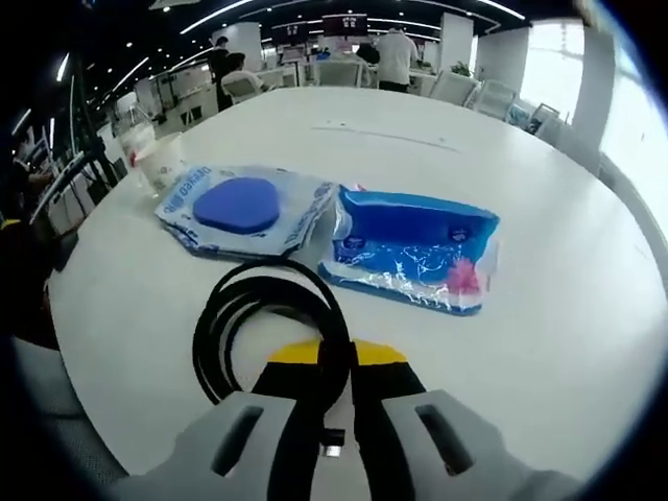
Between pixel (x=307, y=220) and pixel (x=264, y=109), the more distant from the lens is pixel (x=264, y=109).
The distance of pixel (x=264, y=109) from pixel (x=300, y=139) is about 0.331 m.
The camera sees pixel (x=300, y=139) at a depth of 0.349 m.
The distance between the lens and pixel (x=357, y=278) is 0.160 m.
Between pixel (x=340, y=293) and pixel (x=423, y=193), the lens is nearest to pixel (x=340, y=293).
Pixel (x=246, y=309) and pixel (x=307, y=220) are 0.085 m apart.
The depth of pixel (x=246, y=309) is 0.144 m.
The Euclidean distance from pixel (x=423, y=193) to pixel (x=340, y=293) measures 0.159 m.
